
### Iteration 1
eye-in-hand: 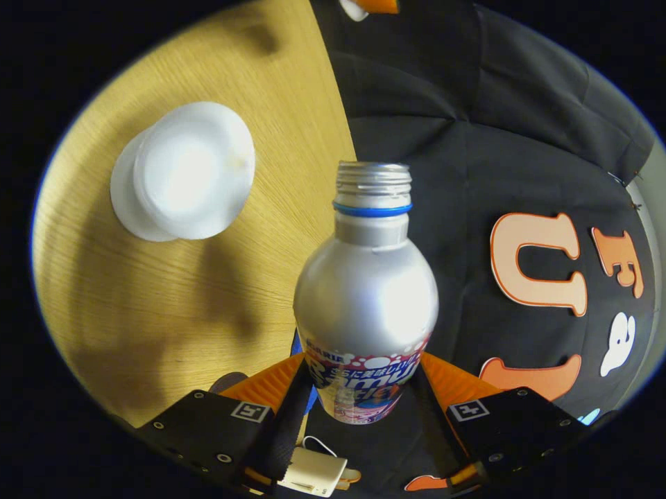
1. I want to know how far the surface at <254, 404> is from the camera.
6.7 centimeters

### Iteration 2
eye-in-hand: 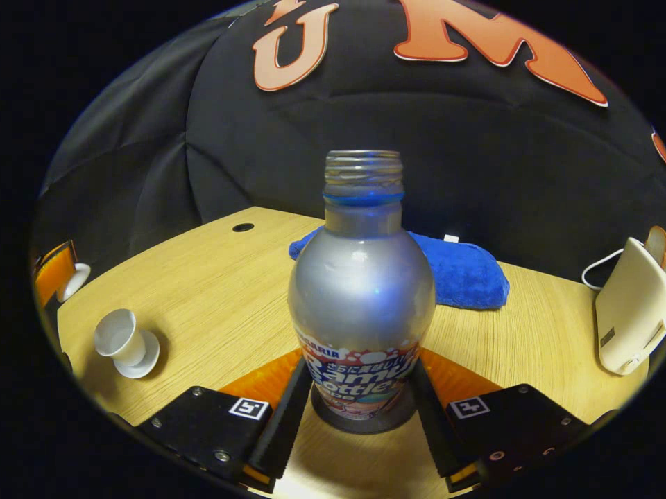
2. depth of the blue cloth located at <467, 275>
21.9 centimeters
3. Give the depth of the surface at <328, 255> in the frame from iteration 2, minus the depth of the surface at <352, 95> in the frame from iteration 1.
-40.2 centimeters
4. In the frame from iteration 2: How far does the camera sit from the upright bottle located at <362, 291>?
6.8 centimeters

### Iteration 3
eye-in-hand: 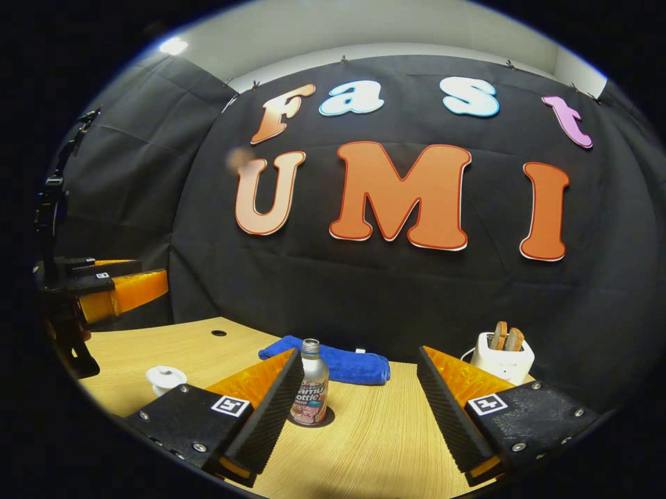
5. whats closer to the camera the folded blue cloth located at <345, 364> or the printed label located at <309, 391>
the printed label
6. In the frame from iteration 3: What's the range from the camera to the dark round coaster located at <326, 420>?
24.1 centimeters
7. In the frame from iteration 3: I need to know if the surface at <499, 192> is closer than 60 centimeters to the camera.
yes
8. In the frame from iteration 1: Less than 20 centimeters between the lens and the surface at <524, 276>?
no
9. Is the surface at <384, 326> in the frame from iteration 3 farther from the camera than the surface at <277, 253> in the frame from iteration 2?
yes
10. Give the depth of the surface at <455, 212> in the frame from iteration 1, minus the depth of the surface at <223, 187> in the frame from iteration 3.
-26.8 centimeters
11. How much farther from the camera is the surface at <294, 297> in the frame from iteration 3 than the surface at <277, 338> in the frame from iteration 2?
36.9 centimeters
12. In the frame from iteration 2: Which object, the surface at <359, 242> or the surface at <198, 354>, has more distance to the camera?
the surface at <198, 354>
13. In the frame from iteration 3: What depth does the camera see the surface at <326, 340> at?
53.0 centimeters
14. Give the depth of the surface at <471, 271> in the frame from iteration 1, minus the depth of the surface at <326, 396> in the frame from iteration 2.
24.5 centimeters
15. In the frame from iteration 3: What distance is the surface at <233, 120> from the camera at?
72.9 centimeters
